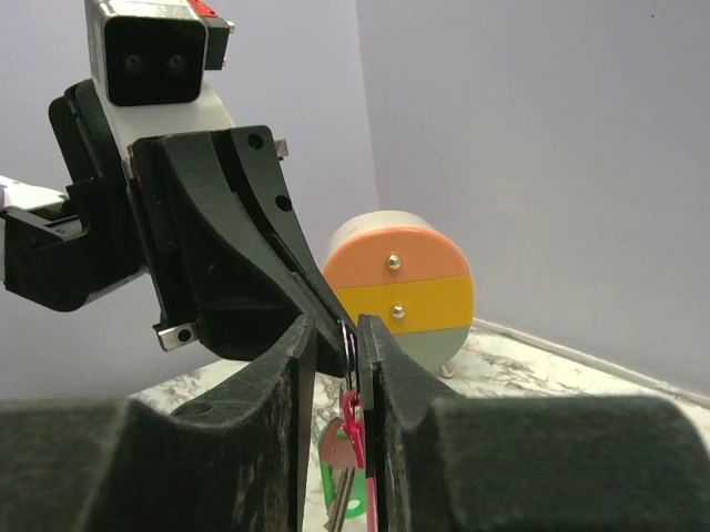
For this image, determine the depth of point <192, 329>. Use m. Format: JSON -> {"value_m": 0.207}
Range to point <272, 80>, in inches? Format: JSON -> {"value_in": 32.8}
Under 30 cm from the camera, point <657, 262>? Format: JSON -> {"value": false}
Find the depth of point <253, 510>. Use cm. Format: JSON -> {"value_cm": 6.2}
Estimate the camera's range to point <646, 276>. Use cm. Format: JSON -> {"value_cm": 62.5}
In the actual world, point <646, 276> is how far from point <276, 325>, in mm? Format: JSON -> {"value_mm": 636}
